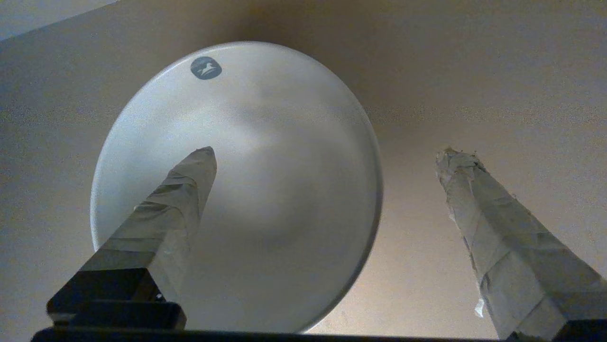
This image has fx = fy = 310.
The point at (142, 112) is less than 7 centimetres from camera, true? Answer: no
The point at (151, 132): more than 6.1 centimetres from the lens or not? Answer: yes
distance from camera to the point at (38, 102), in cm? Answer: That's 22.2 centimetres.
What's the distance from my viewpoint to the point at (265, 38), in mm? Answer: Roughly 189 millimetres.
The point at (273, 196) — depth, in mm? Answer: Somewhere near 166 millimetres.
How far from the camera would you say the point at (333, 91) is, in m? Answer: The point at (333, 91) sits about 0.117 metres away.
